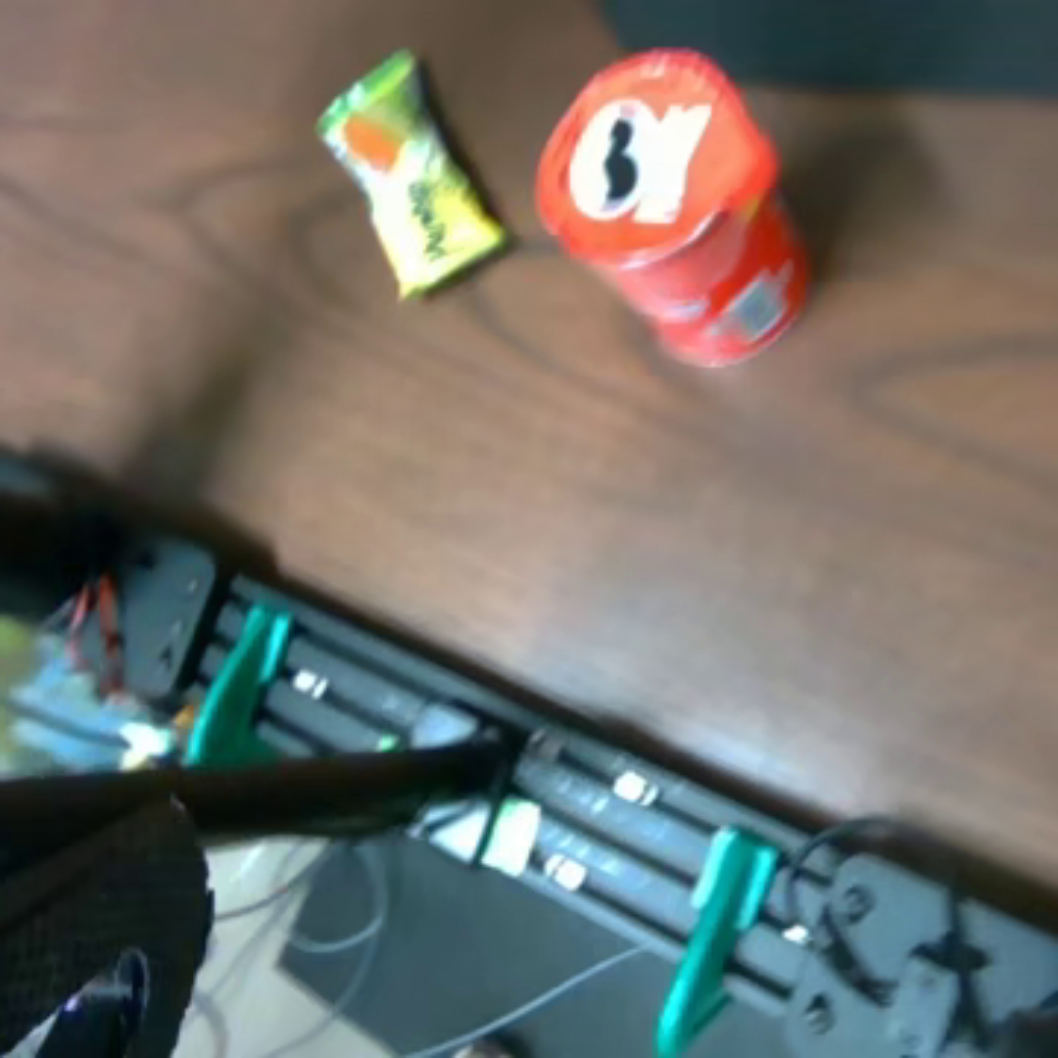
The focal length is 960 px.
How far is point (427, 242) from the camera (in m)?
0.432
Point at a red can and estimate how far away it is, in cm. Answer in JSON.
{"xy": [659, 204], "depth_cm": 30.1}
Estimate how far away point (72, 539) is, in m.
0.445
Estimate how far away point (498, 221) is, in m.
0.443
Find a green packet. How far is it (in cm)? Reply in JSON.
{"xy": [439, 233], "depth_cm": 43.1}
